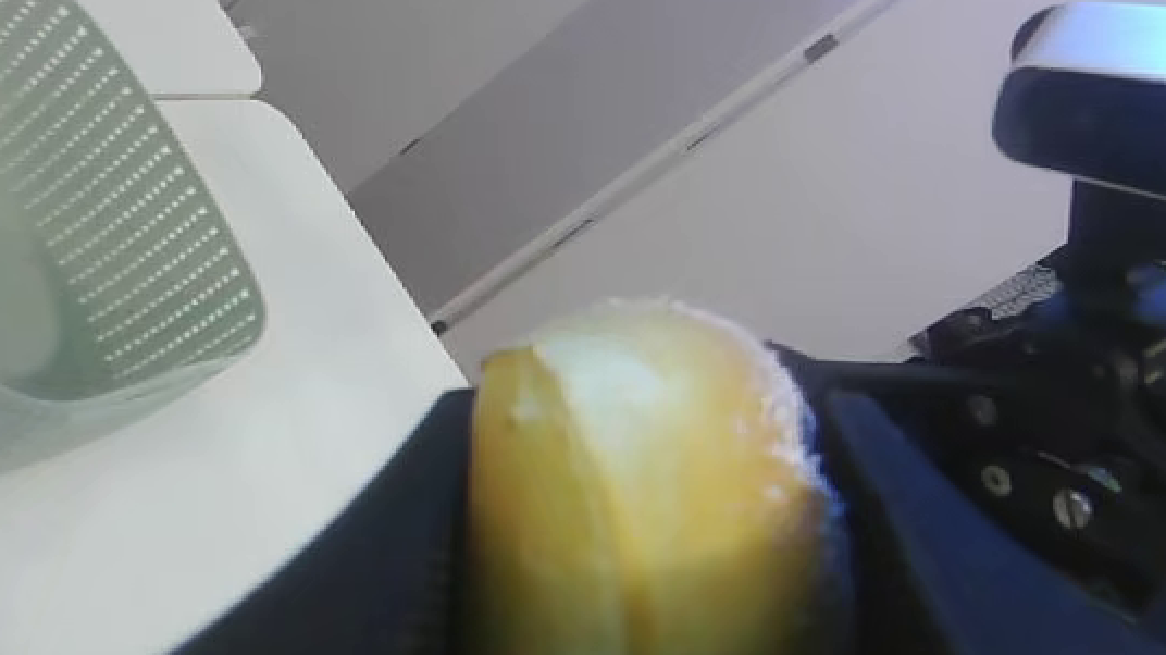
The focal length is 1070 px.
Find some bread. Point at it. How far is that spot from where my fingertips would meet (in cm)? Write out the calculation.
Where the fingertips would meet: pixel (655, 470), depth ≈ 12.0 cm
Bread: pixel (655, 584), depth ≈ 8.4 cm
Ahead = object depth - fingertip depth = 8.4 - 12.0 = -3.6 cm
Right of the fingertips ≈ -0.1 cm
Down from the fingertips ≈ -0.1 cm
Straight-line distance = sqrt(ahead^2 + right^2 + down^2) = sqrt((-3.6)^2 + (-0.1)^2 + (-0.1)^2) = 3.6 cm
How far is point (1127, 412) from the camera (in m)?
0.200
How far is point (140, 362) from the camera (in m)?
0.486
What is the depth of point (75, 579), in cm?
42.8
